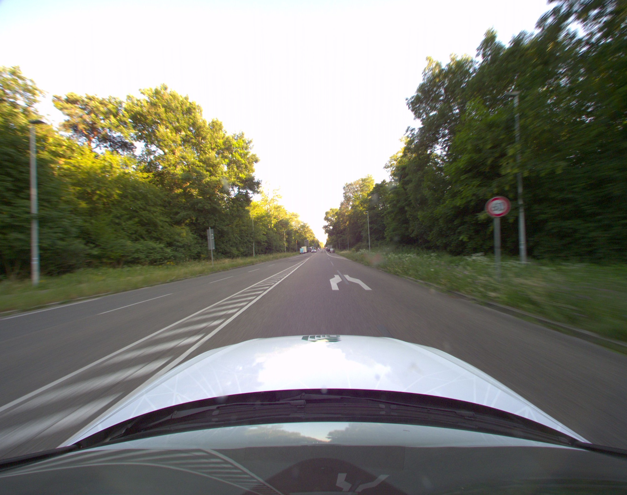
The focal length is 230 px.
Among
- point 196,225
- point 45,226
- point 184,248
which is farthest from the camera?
point 196,225

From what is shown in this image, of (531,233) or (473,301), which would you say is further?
(531,233)

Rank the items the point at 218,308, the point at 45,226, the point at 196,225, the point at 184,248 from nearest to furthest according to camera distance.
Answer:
the point at 218,308 → the point at 45,226 → the point at 184,248 → the point at 196,225

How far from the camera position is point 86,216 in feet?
62.9

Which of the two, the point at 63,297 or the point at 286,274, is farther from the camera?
the point at 286,274

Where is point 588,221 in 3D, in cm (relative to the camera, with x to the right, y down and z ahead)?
(1114, -102, 967)

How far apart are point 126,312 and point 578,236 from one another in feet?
55.5

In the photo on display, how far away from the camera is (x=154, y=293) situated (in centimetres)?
1039

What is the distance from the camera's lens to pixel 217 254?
3360cm

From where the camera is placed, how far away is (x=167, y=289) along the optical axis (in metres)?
11.5

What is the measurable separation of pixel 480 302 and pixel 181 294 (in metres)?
10.4

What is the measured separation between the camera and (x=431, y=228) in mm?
21337

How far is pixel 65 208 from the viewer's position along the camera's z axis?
1371 centimetres

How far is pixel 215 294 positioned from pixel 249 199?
26200mm

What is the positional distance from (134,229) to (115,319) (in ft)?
69.2

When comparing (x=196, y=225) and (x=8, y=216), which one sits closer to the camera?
(x=8, y=216)

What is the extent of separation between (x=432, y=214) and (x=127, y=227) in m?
28.2

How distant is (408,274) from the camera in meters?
12.3

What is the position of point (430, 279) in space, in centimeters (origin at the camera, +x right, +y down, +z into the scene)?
(484, 142, 1005)

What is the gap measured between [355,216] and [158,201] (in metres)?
52.7

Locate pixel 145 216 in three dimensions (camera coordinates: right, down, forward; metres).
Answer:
(-16.38, -2.81, 22.26)

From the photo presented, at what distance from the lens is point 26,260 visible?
1537 cm

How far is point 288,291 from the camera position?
28.8ft
